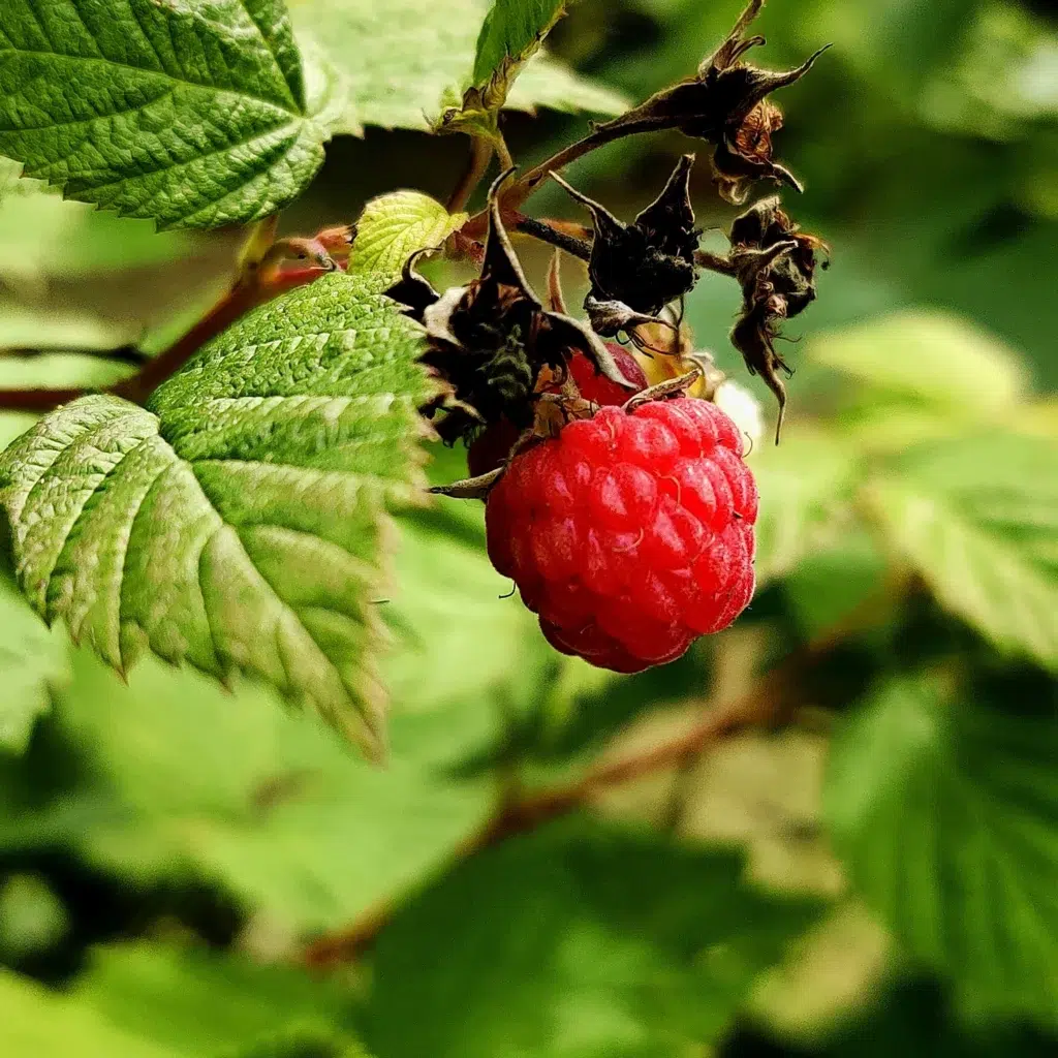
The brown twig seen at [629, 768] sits 0.19 meters from the camera.
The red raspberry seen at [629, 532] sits 0.11 meters from the camera.
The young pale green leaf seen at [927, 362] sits 0.20 meters from the camera.
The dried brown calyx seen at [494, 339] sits 0.10 meters from the camera.
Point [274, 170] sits 0.11 meters from the camera.
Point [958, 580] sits 0.16 meters from the camera.
